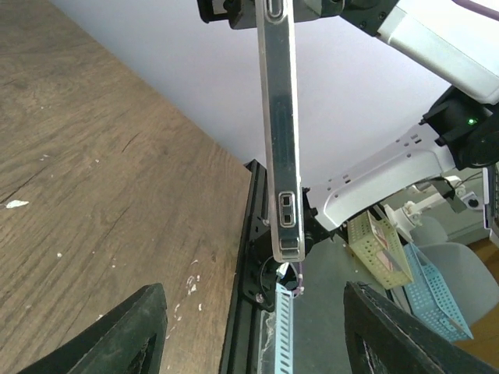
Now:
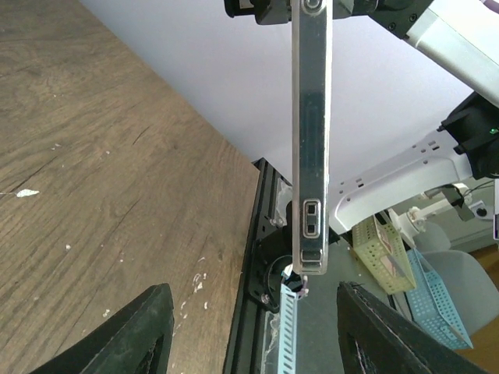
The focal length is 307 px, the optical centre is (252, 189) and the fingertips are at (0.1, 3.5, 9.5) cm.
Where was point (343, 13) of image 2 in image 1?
[311, 16]
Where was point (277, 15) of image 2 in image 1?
[249, 19]
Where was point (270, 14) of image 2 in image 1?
[243, 19]
